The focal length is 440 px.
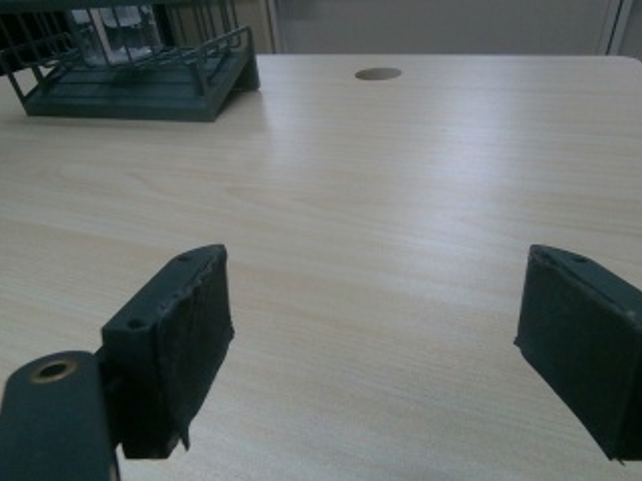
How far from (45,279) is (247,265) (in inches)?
4.21

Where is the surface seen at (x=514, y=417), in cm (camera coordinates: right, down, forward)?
(6.6, 6.0, 14.6)

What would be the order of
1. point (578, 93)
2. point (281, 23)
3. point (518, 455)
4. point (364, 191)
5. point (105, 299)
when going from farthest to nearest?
point (281, 23)
point (578, 93)
point (364, 191)
point (105, 299)
point (518, 455)

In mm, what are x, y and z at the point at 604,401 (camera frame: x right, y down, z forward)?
(48, 27, 71)

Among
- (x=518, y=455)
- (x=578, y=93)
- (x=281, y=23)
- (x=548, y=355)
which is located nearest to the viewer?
(x=548, y=355)

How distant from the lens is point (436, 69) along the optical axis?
480 mm

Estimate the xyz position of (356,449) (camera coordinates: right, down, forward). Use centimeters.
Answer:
(1.2, 6.9, 14.2)

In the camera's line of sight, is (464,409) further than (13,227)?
No

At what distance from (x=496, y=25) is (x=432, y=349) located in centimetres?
172.7

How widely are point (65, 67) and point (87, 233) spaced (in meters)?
0.316

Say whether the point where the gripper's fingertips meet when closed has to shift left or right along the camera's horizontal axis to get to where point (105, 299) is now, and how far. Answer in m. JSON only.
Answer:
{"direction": "left", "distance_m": 0.117}

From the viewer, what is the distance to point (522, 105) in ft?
1.226

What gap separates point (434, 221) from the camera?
24.6 cm

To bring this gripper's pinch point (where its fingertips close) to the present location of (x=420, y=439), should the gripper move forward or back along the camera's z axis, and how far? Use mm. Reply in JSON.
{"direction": "forward", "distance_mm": 31}

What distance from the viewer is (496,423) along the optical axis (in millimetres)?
145

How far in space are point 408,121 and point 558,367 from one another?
0.308 metres

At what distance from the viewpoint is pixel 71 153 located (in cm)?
36.9

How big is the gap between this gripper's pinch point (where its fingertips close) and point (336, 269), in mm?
107

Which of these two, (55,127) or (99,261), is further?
(55,127)

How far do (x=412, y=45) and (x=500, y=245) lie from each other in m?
1.653

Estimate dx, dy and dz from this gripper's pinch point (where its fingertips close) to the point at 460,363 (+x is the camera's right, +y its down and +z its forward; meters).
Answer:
(0.041, 0.041, 0.053)

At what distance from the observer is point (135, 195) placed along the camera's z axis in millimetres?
299

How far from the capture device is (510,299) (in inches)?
7.53

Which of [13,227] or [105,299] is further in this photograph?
[13,227]

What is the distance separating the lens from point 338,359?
172 mm

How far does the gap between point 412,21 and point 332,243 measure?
164.7 centimetres

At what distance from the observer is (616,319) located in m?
0.068
